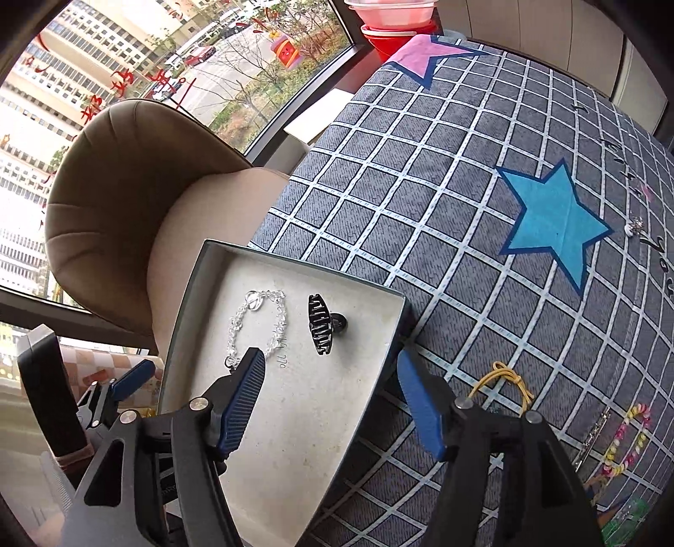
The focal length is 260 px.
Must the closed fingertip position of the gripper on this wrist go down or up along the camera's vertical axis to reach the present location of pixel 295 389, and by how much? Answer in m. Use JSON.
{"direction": "down", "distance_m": 0.050}

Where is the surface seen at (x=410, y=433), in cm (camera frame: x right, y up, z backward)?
(6.1, -11.2, -16.9)

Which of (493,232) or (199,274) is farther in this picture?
(199,274)

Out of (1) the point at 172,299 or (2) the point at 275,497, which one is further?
(1) the point at 172,299

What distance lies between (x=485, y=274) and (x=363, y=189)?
133mm

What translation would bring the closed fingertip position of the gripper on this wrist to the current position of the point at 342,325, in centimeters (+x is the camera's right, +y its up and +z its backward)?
(0.9, 0.7, -7.3)

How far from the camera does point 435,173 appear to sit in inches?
8.16

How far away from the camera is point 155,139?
1.370 feet

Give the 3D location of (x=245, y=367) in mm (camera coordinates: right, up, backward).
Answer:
(-34, -33, -98)

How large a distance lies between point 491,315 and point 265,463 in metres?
0.238

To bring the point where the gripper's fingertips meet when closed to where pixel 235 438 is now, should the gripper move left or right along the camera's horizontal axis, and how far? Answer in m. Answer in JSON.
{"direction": "left", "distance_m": 0.034}

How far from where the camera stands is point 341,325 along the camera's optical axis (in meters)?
0.201

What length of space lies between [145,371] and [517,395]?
1.051 ft

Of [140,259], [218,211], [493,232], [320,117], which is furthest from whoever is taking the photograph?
[320,117]

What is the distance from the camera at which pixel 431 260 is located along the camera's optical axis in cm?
19.3

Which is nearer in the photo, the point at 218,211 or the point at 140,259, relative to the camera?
the point at 218,211

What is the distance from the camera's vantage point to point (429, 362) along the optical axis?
177 millimetres

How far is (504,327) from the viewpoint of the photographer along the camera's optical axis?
0.160 meters

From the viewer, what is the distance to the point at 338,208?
0.776 feet

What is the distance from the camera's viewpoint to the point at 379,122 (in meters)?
0.243

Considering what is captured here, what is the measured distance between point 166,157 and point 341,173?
0.505 meters

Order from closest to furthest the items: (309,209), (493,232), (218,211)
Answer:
(493,232), (309,209), (218,211)

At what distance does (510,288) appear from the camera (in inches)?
6.43

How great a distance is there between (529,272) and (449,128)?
164 mm

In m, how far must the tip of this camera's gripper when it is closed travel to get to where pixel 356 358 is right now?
0.072

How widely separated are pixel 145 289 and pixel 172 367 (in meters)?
0.477

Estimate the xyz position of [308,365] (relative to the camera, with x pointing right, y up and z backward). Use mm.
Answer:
(-18, -65, -209)
